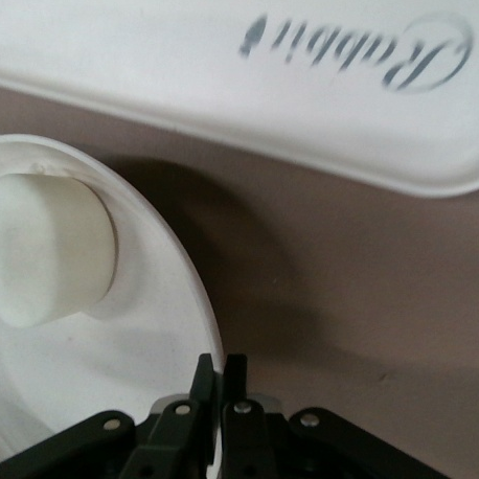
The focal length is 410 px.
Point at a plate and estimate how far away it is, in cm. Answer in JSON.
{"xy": [70, 394], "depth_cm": 20.8}
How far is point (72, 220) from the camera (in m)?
0.16
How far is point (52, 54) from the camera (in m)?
0.20
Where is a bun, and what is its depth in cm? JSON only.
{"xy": [48, 252], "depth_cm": 15.3}
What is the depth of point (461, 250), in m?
0.16
